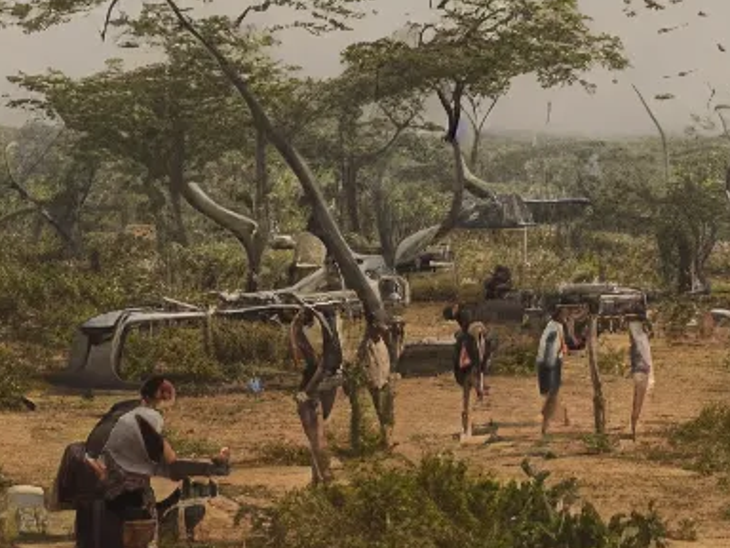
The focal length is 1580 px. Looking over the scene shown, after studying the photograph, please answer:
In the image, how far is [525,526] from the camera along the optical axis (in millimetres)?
10787

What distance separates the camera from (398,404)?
2194 centimetres

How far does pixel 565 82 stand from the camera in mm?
36323

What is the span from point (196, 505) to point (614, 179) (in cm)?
4040

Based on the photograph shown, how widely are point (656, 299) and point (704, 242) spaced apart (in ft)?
24.1

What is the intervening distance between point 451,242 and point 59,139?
16.4 meters

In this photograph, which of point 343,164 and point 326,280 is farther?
point 343,164

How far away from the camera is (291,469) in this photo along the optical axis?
16.6 metres

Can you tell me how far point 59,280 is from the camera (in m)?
31.7

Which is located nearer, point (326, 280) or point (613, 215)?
point (326, 280)

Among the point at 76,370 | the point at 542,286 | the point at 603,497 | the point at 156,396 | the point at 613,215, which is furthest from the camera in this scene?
the point at 613,215

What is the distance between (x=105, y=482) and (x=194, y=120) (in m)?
32.2

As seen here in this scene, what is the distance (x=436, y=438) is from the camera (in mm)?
18417

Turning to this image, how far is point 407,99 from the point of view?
46.9 meters

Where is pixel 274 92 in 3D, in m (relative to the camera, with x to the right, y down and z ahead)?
(-2.44, -4.91, 42.79)

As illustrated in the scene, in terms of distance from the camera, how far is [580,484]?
15.1 m

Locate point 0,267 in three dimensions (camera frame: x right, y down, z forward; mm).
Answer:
(-8012, -147, 34892)

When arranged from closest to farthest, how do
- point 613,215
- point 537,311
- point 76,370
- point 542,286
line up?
point 76,370
point 537,311
point 542,286
point 613,215

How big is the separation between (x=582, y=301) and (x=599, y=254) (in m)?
23.2

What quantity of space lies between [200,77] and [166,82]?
3.08ft

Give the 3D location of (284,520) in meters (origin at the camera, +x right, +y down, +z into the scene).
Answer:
(-0.62, 1.88, 12.07)

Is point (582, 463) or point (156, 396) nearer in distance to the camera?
point (156, 396)

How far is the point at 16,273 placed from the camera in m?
32.8
